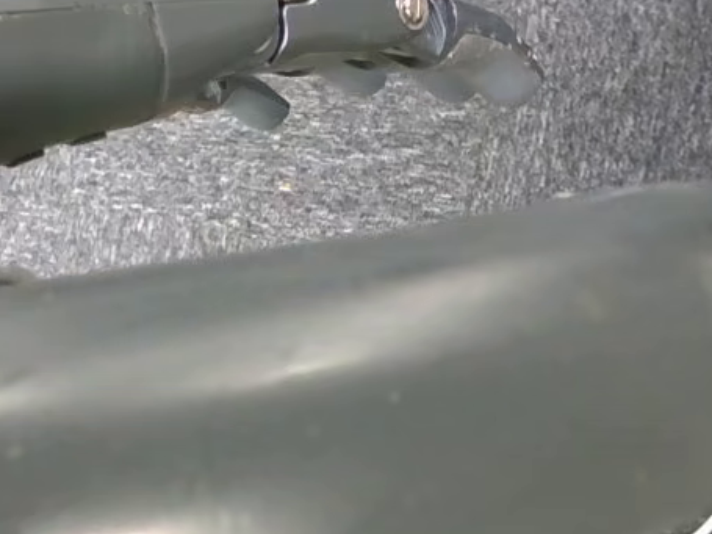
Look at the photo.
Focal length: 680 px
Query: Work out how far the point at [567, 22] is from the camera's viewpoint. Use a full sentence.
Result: Looking through the camera, the point at [567, 22] is about 18.6 inches away.
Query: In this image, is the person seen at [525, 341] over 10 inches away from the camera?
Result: There isn't a person in this view.
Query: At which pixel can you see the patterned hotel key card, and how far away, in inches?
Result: This image doesn't seem to have a patterned hotel key card in it.
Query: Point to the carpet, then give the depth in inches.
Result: [656, 52], 17.7 inches
